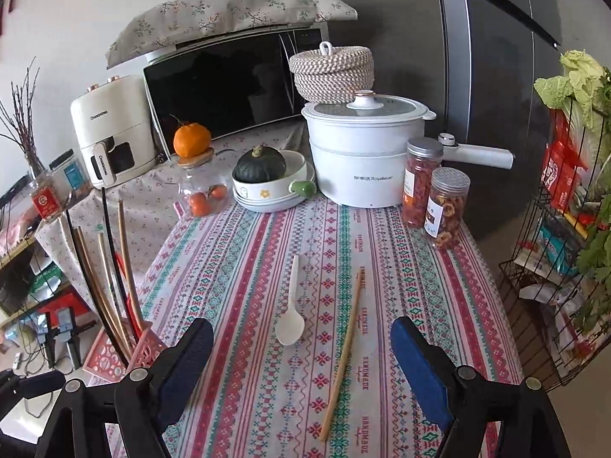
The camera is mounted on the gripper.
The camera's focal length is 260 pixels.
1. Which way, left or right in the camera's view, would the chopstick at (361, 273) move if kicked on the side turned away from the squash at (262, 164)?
left
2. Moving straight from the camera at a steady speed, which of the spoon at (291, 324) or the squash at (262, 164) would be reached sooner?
the spoon
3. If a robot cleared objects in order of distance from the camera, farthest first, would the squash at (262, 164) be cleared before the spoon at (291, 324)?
yes
